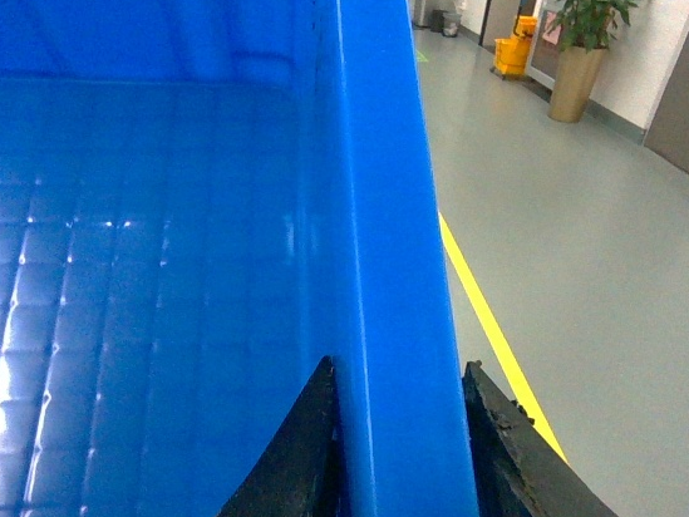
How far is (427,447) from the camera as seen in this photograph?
0.07 m

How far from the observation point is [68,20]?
251 millimetres

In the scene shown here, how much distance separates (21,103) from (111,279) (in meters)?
0.11

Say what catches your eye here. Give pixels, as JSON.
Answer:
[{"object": "potted plant", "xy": [586, 23]}]

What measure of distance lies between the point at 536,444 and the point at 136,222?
0.22 meters

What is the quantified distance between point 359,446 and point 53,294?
20.6cm

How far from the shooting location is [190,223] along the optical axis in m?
0.24

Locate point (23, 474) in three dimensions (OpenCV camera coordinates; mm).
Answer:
(-125, 85, 198)

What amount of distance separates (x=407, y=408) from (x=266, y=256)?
17.8 cm

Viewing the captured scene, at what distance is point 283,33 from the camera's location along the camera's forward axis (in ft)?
0.83

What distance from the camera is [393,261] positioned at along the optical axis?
80 mm

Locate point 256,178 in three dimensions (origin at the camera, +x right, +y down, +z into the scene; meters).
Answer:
(-0.045, -0.041, 0.257)

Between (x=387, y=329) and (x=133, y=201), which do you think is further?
(x=133, y=201)

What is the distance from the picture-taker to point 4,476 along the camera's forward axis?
0.20m

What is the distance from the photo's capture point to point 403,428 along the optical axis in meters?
0.07

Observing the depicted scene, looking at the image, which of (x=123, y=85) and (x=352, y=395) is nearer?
(x=352, y=395)

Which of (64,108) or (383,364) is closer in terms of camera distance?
(383,364)

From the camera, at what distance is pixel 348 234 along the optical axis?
0.276ft
